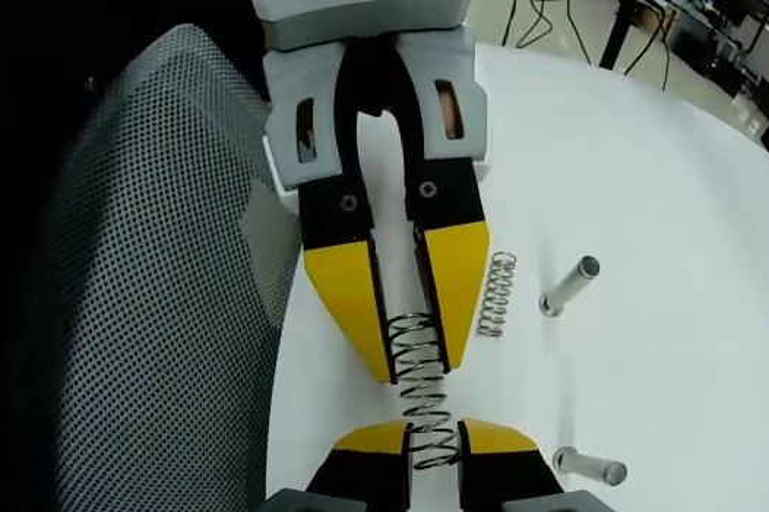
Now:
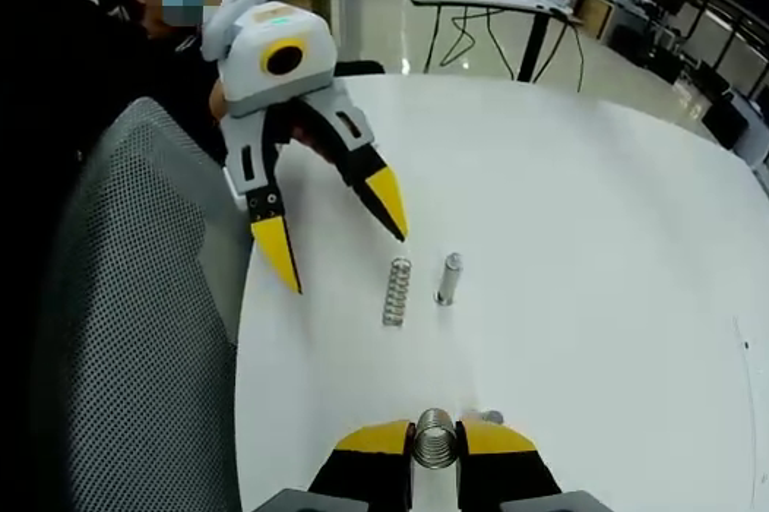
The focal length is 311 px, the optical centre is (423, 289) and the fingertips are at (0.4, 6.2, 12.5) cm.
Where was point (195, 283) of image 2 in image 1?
[234, 252]
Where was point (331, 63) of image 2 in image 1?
out of view
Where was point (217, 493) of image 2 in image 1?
[238, 493]
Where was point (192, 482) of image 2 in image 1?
[209, 479]
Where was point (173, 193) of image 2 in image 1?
[215, 143]
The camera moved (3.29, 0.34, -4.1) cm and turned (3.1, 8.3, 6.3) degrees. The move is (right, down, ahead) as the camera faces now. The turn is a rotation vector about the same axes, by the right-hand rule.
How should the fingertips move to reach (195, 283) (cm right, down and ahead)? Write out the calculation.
Same point in image 1: (234, 252)
Lens distortion: too large to triangulate
Depth ~ 21.1 cm
Right of the camera ~ -19.4 cm
Down from the camera ~ -0.5 cm
From the fingertips = (right, down, depth) - fingertips = (-19.4, -0.5, 21.1) - (0.4, 6.2, 12.5) = (-19.8, -6.7, 8.6) cm
Would the fingertips close on that exact spot? no
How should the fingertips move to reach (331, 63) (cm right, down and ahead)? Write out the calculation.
Same point in image 1: out of view, so can't triangulate
Depth ~ 15.1 cm
Right of the camera ~ -5.8 cm
Down from the camera ~ -14.2 cm
From the fingertips = (right, down, depth) - fingertips = (-5.8, -14.2, 15.1) - (0.4, 6.2, 12.5) = (-6.2, -20.4, 2.6) cm
Would the fingertips close on that exact spot? no
